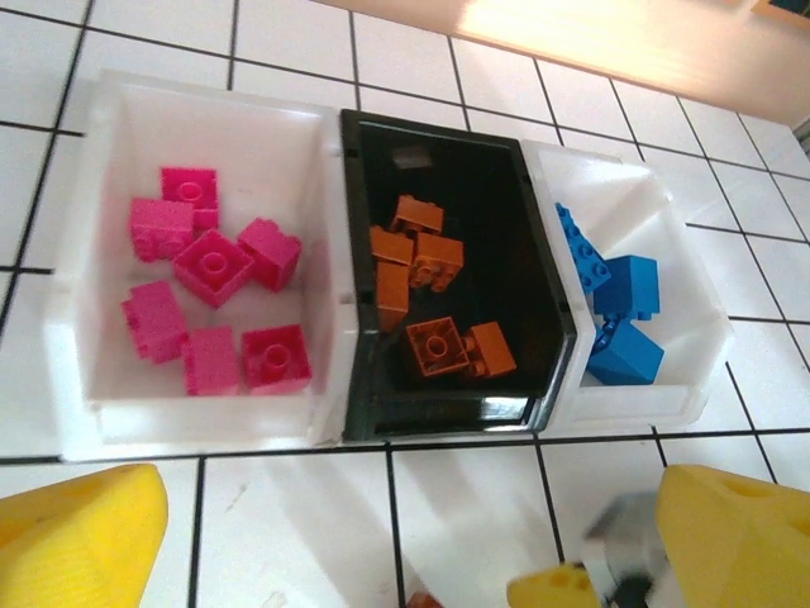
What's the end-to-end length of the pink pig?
No pink pig in view, so I can't say.

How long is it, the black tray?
18.2 centimetres

